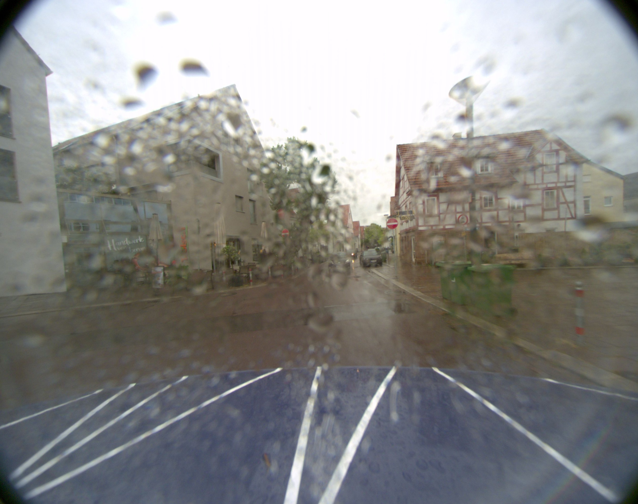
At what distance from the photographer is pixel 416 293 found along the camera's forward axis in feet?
25.2

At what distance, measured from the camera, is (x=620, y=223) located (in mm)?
25237

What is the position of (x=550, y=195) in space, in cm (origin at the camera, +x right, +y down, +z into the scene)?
(1691, -432, 1643)

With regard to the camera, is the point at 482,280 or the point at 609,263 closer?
the point at 482,280

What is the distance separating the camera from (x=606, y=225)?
25.8 metres

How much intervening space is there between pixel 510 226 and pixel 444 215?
445 centimetres

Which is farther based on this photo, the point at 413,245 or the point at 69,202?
the point at 413,245

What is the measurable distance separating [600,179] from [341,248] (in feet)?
135

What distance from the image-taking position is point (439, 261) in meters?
14.5

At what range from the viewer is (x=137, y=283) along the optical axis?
14.3 m

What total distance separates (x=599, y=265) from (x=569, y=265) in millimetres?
921

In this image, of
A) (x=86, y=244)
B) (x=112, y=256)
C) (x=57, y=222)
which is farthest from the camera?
(x=112, y=256)

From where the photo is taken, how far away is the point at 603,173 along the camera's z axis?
23792 mm

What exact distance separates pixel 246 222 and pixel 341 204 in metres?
51.0

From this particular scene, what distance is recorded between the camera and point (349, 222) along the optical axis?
219ft

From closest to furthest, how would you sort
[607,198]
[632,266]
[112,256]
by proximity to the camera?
[632,266] → [112,256] → [607,198]

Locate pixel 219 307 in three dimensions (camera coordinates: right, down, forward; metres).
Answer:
(-3.22, 1.68, 7.17)

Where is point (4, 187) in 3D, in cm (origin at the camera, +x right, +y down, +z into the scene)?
(-1419, -301, 1006)

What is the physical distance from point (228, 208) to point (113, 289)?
9.04 meters

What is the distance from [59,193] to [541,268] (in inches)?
967

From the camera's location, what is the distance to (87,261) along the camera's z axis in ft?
41.1

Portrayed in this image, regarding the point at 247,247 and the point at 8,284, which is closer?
the point at 8,284

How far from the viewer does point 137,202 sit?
564 inches
